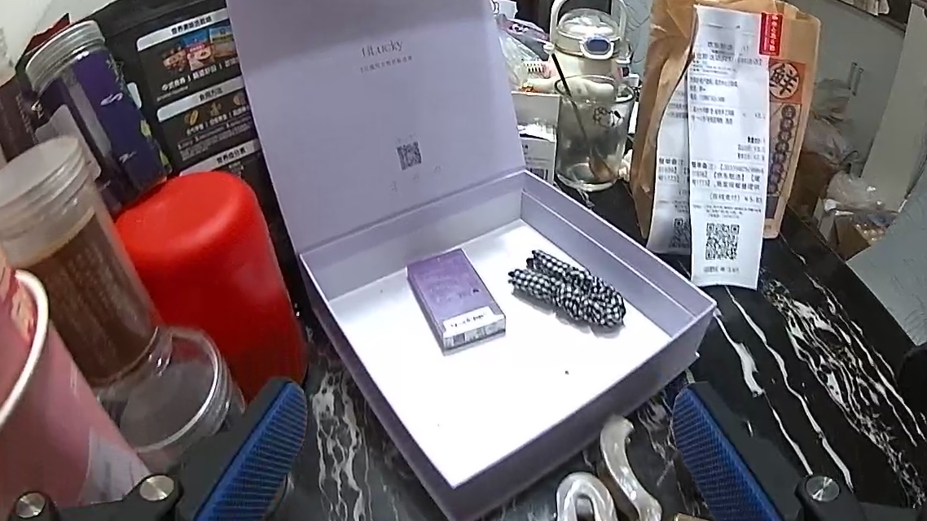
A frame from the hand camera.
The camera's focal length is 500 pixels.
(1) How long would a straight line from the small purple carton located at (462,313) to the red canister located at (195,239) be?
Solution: The distance from the small purple carton located at (462,313) to the red canister located at (195,239) is 202 mm.
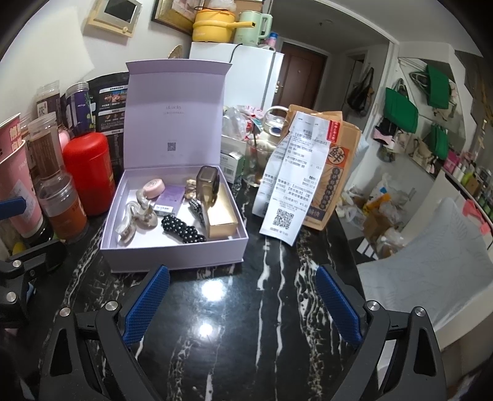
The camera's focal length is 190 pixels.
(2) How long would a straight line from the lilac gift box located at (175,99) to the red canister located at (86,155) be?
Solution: The distance from the lilac gift box located at (175,99) to the red canister located at (86,155) is 219 mm.
